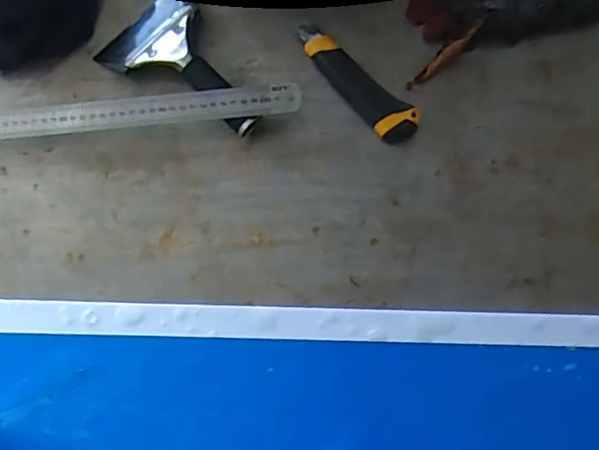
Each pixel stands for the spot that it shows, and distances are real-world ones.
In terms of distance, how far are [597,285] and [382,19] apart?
337mm

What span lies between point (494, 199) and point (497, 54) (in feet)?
0.48

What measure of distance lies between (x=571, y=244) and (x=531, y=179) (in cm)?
7.3

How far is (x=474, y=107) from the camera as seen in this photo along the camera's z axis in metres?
0.56

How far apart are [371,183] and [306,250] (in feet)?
0.30

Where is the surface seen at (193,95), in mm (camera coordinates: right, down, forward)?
(-102, -124, 548)

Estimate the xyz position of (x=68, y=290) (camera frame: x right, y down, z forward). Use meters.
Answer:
(-0.226, 0.064, 0.558)

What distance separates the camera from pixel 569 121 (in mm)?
561

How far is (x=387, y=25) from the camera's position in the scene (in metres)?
0.59

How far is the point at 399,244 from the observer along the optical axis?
554 millimetres

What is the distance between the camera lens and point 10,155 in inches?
22.97

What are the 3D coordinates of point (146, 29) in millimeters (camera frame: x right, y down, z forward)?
(-155, -198, 580)

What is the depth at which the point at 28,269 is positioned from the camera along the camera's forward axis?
0.56 metres

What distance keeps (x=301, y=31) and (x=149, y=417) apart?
1.341 feet

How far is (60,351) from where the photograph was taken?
1.804ft

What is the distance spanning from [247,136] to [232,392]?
25.0cm

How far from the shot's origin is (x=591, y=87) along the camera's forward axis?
0.56m

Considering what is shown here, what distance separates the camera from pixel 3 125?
56.7 centimetres
